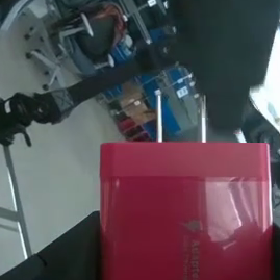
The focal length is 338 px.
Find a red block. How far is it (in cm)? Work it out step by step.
Position in the image: (186, 240)
Opposite edges: (102, 247), (271, 245)
Apparent size = √((271 - 102)² + (247 - 245)²) = 169 px
Real size ≈ 4.4 cm
Distance from the camera = focal length × real size / apparent size = 338 × 4.4 / 169 = 8.8 cm
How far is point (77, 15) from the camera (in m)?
3.440
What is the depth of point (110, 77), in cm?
67.1
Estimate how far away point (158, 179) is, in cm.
8.6
